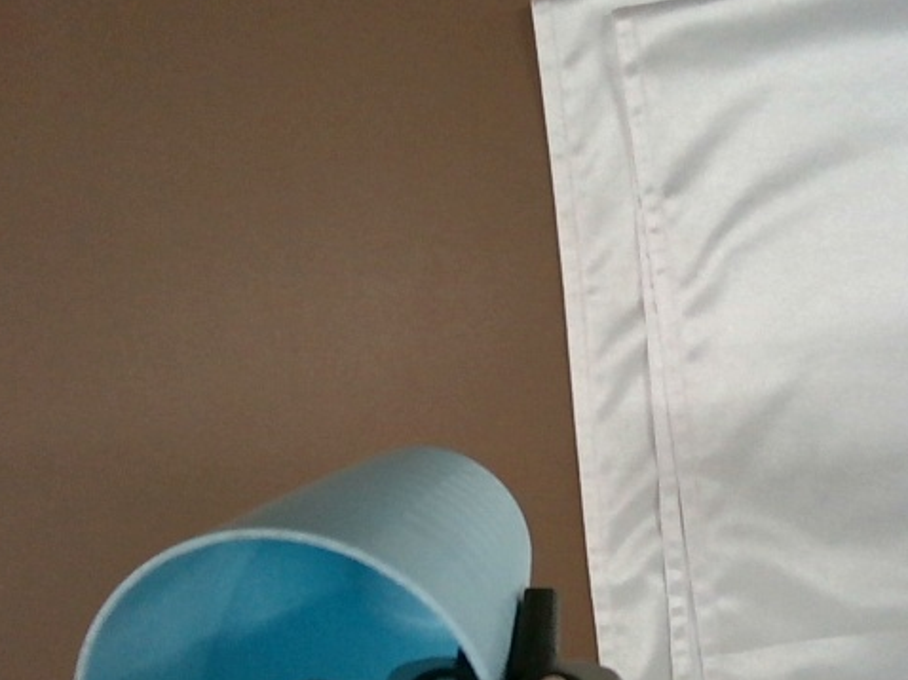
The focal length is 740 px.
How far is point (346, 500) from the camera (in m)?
0.139
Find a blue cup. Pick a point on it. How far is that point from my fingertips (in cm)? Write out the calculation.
Where the fingertips would meet: at (516, 651), depth ≈ 16.4 cm
Blue cup: at (327, 631), depth ≈ 19.1 cm
Forward = object depth - fingertip depth = 19.1 - 16.4 = 2.7 cm
Right of the fingertips ≈ -5.1 cm
Down from the fingertips ≈ 0.5 cm
Distance = √(forward² + right² + down²) = √(2.7² + (-5.1)² + 0.5²) = 5.8 cm
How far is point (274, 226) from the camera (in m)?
0.422
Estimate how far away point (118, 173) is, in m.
0.428
